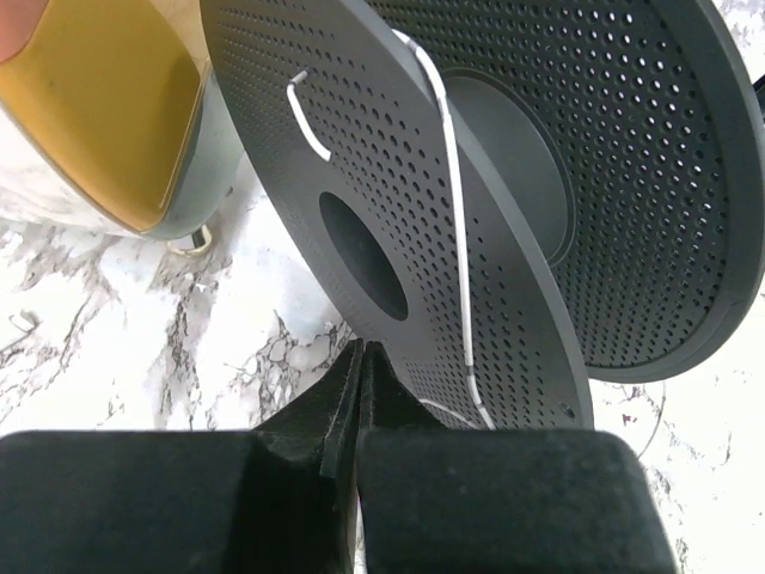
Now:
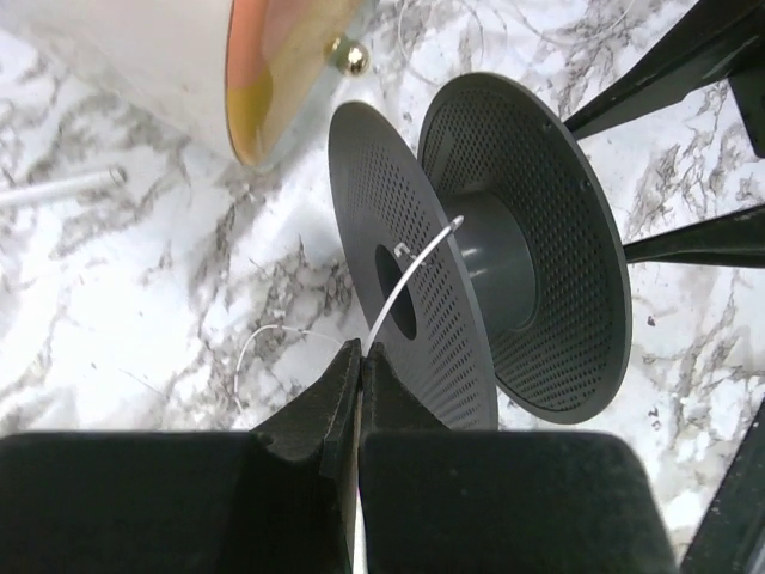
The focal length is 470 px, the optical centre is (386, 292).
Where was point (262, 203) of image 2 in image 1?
[215, 289]
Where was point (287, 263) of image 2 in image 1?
[270, 350]
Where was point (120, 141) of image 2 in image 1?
[20, 284]
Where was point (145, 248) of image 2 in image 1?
[84, 398]
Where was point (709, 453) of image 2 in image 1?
out of view
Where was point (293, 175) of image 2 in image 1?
[241, 240]
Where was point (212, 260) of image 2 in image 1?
[174, 381]
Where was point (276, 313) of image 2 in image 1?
hidden
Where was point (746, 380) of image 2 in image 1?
out of view
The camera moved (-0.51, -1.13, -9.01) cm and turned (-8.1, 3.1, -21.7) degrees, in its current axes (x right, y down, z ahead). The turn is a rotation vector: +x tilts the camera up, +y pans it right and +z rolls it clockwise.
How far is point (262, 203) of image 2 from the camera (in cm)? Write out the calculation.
In image 1: (215, 289)
Lens distortion: small
With the camera's turn undone = (215, 289) rotated by (8.1, -3.1, 21.7) degrees = (209, 152)
Disparity in x = 209 - 262 = -53 px
Pixels from centre = 209 - 386 = -177 px
Depth = (focal length * move right - pixels from centre * move ahead) / disparity = (470 * (-0.51) - (-177) * (-9.01)) / (-53) = (-239.7 - 1594.77) / (-53) = -1834.47 / (-53) = 34.6 cm
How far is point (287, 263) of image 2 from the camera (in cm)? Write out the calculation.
In image 1: (270, 350)
Lens distortion: small
With the camera's turn undone = (270, 350) rotated by (8.1, -3.1, 21.7) degrees = (242, 233)
Disparity in x = 242 - 287 = -45 px
Pixels from centre = 242 - 386 = -144 px
Depth = (focal length * move right - pixels from centre * move ahead) / disparity = (470 * (-0.51) - (-144) * (-9.01)) / (-45) = (-239.7 - 1297.44) / (-45) = -1537.14 / (-45) = 34.2 cm
